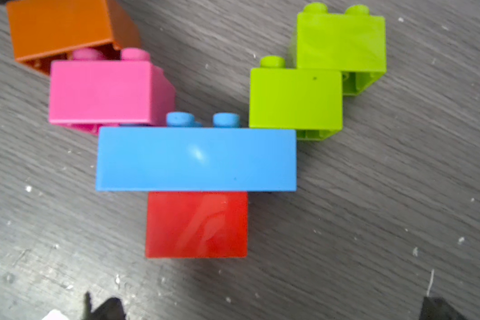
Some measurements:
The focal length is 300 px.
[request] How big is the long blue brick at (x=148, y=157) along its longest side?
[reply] Roughly 6.2 centimeters.
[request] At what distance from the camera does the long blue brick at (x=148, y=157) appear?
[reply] Roughly 9.5 centimeters.
